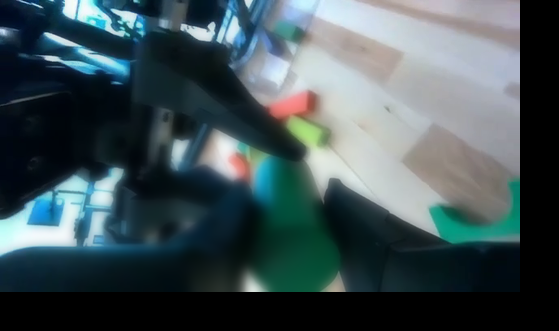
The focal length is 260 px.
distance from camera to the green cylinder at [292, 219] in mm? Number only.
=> 81
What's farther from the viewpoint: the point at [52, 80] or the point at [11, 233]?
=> point at [11, 233]
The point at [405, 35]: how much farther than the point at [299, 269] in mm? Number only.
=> 199
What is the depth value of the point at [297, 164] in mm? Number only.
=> 120
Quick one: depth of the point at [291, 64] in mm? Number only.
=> 449
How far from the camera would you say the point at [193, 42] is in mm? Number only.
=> 123
